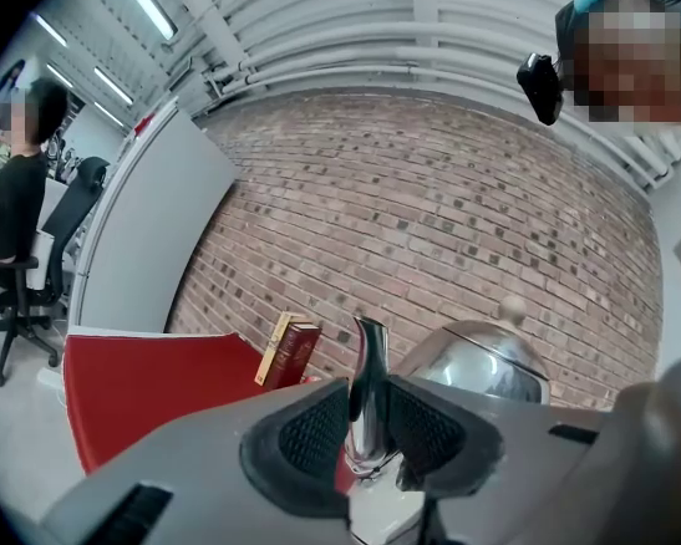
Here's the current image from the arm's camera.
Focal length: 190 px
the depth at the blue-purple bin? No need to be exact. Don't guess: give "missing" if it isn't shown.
missing
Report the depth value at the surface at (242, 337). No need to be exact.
Around 746 mm.
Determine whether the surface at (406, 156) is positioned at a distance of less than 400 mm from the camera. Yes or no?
No.
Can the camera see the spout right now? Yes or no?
Yes.
